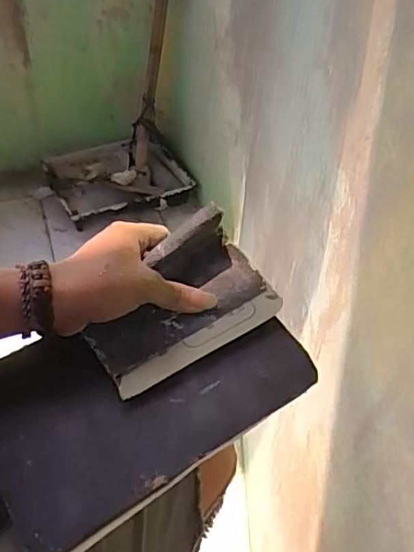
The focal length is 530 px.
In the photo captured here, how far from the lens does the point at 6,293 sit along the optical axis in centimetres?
33.2

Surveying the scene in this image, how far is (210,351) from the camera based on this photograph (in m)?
0.39

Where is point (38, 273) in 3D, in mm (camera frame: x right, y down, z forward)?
(-110, -1, 342)

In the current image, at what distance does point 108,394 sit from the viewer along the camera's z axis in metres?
0.36

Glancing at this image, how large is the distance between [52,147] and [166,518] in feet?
4.25

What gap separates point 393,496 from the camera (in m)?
0.37

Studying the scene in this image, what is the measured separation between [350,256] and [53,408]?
11.69 inches

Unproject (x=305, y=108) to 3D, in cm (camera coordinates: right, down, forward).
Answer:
(13.3, -22.8, 71.3)

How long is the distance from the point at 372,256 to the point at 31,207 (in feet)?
3.77

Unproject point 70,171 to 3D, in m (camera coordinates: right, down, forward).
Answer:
(-0.400, -0.306, 1.526)

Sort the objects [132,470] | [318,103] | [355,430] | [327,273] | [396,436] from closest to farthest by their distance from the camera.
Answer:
1. [132,470]
2. [396,436]
3. [355,430]
4. [327,273]
5. [318,103]

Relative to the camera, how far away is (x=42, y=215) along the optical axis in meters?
1.38

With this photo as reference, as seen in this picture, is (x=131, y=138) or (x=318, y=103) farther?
(x=131, y=138)

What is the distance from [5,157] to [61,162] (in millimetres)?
159

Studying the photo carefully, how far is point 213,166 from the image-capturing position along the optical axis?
1.40 meters

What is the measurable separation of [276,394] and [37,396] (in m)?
0.17

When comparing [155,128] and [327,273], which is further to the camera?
[155,128]

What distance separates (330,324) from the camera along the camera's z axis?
1.751 ft

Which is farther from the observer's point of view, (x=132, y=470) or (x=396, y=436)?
(x=396, y=436)

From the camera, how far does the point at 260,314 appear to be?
1.348ft

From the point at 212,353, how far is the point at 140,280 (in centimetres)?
7.6

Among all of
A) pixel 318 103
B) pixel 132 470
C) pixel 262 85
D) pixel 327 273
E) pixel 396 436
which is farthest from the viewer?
pixel 262 85

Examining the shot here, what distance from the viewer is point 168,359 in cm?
37.9
